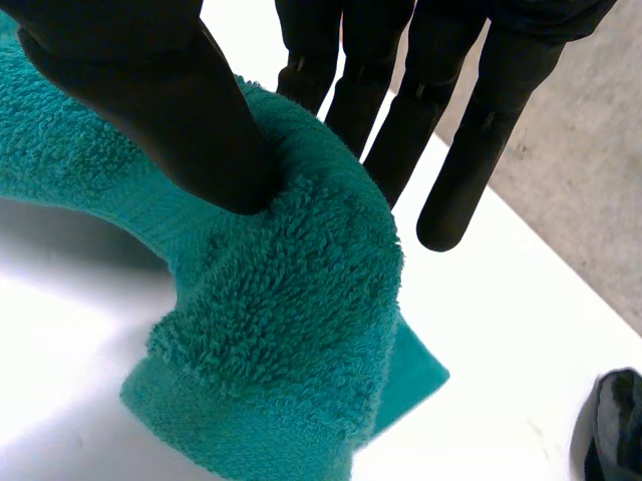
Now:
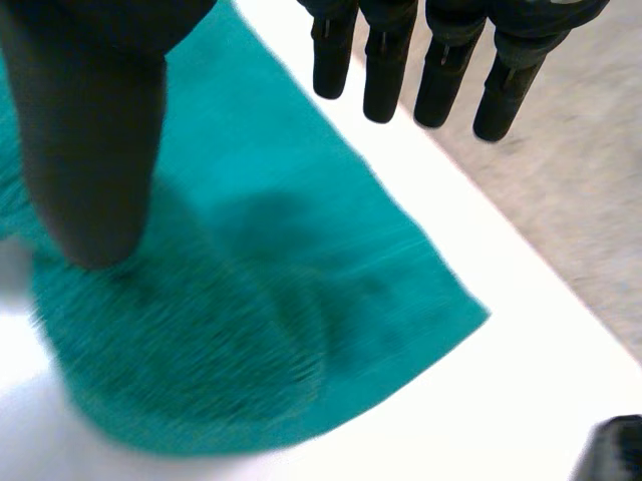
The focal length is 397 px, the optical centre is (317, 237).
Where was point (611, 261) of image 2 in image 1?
[610, 247]
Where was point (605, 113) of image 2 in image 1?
[601, 124]
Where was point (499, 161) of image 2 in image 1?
[511, 166]
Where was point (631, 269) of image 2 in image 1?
[627, 253]
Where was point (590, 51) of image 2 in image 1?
[587, 72]
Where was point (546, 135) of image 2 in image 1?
[551, 143]
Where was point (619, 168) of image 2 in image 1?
[615, 170]
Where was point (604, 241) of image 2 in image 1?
[604, 231]
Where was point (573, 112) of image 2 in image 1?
[574, 123]
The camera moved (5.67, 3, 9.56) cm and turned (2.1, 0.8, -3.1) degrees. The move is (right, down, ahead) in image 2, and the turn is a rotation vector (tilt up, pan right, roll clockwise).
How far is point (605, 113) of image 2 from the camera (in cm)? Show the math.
Same point in image 1: (601, 124)
Lens distortion: small
Corrected for the turn = (601, 124) rotated by (-2.1, -0.8, 3.1) degrees = (595, 156)
Shift in y = 156 − 113 = 43 px
Pixels from centre = 156 − 237 = -81 px
Depth = (focal length × move down − pixels from centre × move ahead) / shift = (397 × 3 − (-81) × 9.56) / 43 = (1191 − (-774.36)) / 43 = 1965.36 / 43 = 45.7 cm
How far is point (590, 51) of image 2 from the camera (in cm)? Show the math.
Same point in image 1: (587, 72)
Lens distortion: small
Corrected for the turn = (587, 72) rotated by (-2.1, -0.8, 3.1) degrees = (583, 105)
Shift in y = 105 − 51 = 54 px
Pixels from centre = 105 − 237 = -132 px
Depth = (focal length × move down − pixels from centre × move ahead) / shift = (397 × 3 − (-132) × 9.56) / 54 = (1191 − (-1261.92)) / 54 = 2452.92 / 54 = 45.4 cm
